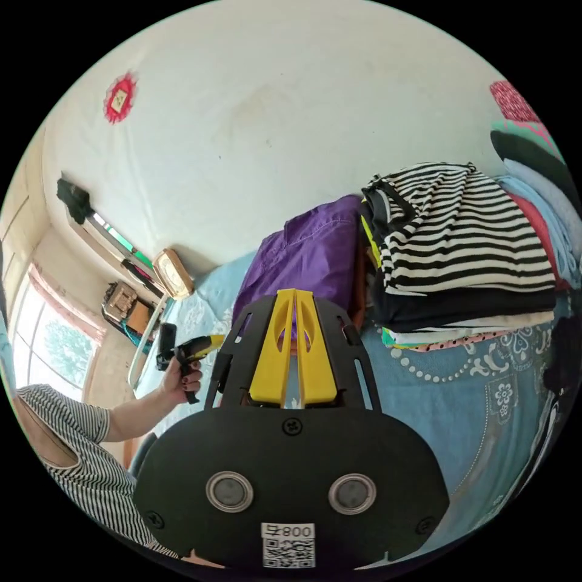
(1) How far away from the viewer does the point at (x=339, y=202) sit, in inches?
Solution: Looks like 16.7 inches.
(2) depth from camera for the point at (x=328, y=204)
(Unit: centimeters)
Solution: 44.6 centimeters from the camera.
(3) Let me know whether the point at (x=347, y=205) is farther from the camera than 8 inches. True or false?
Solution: true
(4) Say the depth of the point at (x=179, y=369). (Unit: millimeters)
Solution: Around 292 millimeters.
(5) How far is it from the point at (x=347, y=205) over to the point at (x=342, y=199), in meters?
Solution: ~0.045 meters
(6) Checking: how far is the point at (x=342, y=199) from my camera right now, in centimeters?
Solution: The depth is 42.5 centimeters.
